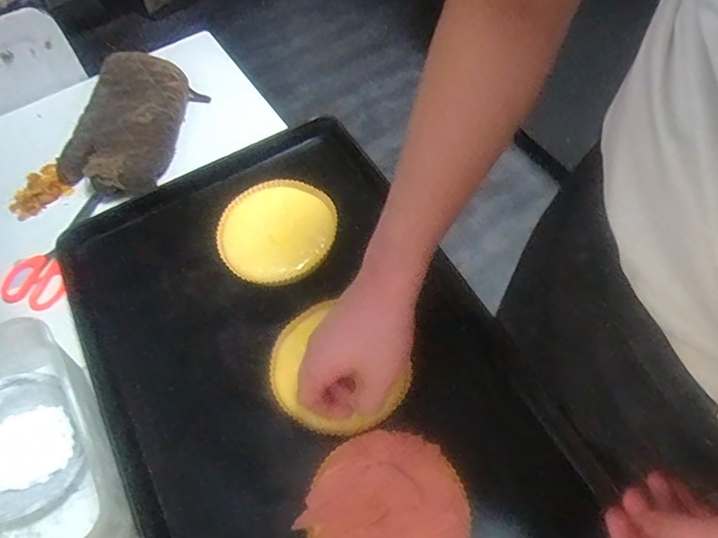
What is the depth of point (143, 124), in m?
0.712
